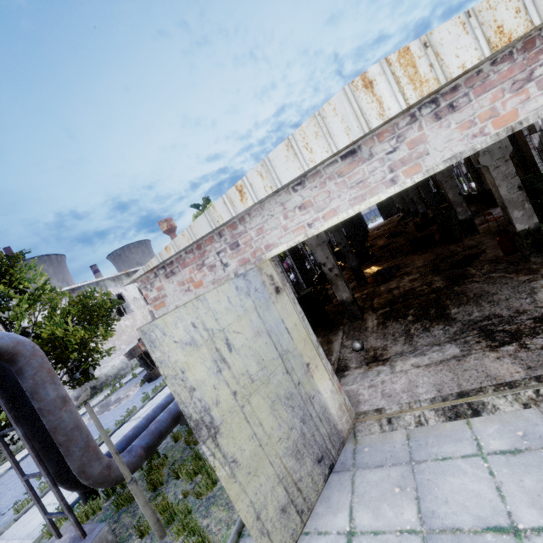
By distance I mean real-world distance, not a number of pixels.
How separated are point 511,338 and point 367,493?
4.41 meters

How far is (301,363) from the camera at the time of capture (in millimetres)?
5113

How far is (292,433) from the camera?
14.7 feet

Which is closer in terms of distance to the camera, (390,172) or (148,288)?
(390,172)

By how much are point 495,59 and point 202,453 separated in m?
9.79

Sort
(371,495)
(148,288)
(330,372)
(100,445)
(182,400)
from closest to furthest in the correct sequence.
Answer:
(182,400), (371,495), (330,372), (148,288), (100,445)

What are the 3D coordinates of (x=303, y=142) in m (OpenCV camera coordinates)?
(0.53, -2.15, 4.52)

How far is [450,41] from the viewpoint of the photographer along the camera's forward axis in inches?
142

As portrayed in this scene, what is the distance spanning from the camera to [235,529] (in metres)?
4.63

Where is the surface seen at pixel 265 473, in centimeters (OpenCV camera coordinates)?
(-9, 294, 396)

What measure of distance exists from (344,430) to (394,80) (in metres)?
6.07

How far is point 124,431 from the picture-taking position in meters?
12.2

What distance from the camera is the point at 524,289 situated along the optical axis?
7.21 meters

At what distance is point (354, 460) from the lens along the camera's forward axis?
4953 millimetres

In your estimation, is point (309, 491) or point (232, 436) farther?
point (309, 491)

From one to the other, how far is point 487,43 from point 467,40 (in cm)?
24

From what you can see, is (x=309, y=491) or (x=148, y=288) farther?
(x=148, y=288)

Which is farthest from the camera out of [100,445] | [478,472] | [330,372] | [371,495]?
[100,445]

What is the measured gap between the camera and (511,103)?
3.74 meters

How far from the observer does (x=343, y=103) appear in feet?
13.8

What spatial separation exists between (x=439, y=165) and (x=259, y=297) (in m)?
3.56

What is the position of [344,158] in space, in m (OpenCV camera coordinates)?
(1.23, -1.91, 4.59)

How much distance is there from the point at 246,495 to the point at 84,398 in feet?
11.9
